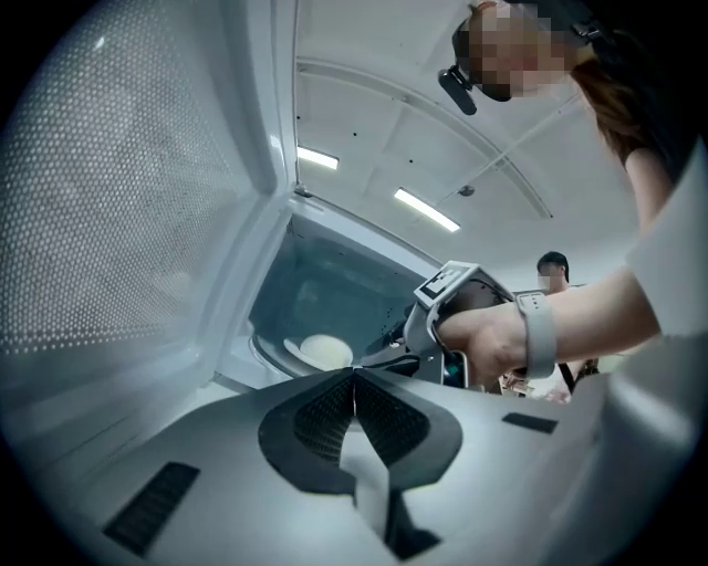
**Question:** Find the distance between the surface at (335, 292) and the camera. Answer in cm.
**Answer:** 45.6 cm

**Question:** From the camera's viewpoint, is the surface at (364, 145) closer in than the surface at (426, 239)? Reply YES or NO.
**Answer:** YES

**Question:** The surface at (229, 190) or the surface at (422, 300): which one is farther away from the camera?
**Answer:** the surface at (422, 300)

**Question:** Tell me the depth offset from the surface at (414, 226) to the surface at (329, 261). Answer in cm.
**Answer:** -357.8 cm

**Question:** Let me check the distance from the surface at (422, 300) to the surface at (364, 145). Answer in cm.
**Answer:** 352.0 cm

